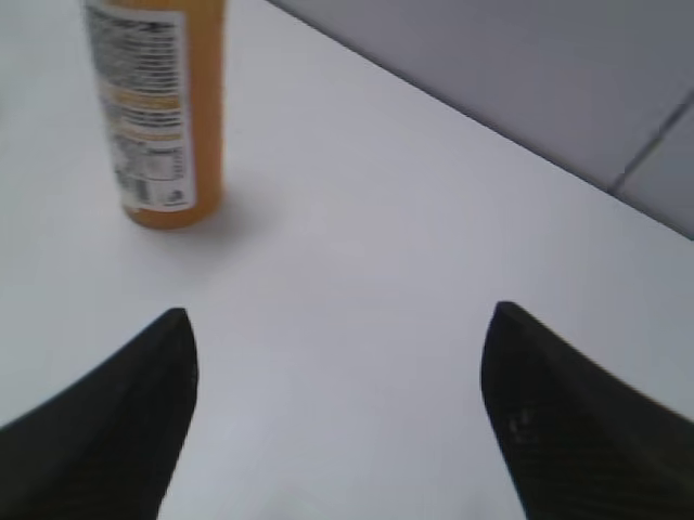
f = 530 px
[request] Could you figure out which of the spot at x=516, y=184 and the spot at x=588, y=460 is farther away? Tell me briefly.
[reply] Looks like the spot at x=516, y=184.
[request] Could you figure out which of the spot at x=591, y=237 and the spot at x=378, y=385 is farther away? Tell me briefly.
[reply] Looks like the spot at x=591, y=237.
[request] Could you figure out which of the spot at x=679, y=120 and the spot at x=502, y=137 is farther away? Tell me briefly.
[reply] Looks like the spot at x=502, y=137.
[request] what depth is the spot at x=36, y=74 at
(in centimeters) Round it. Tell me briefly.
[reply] I'd say 32 cm.
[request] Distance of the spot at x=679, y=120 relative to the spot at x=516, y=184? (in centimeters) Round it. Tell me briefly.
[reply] 9 cm
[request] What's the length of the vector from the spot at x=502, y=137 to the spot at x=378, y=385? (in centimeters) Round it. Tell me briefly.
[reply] That's roughly 19 cm.
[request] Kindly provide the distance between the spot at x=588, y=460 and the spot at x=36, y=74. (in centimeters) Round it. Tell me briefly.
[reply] About 35 cm.
